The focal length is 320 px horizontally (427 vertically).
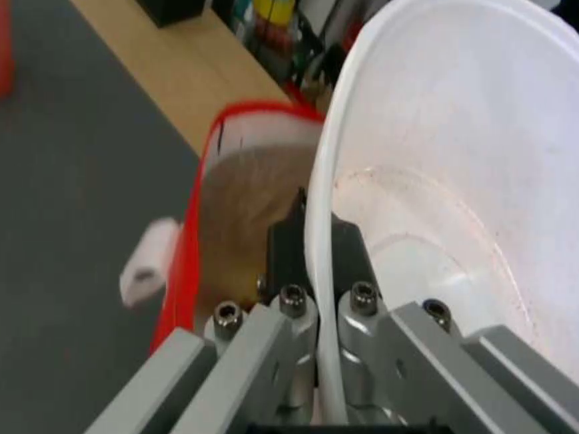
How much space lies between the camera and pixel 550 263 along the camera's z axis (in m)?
0.198

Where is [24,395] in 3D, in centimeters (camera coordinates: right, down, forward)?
(-25.5, 12.9, 30.3)

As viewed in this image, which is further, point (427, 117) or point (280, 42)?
point (280, 42)

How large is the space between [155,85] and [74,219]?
23.3 cm

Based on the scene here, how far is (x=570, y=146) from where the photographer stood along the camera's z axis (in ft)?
0.598

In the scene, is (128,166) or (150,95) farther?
(150,95)

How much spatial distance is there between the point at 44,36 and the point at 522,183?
1.994 feet

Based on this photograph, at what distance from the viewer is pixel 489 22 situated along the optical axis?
16.3 cm

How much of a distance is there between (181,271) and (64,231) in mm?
302

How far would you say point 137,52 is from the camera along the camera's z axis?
553mm

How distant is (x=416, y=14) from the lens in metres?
0.151

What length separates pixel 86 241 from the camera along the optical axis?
38.4cm

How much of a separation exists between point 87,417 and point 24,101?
1.053 feet

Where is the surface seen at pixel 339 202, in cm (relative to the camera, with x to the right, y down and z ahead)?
(2.8, -0.6, 18.5)

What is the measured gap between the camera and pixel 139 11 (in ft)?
1.956

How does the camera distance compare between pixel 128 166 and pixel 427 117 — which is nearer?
pixel 427 117

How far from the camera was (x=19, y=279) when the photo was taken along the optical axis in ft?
1.104
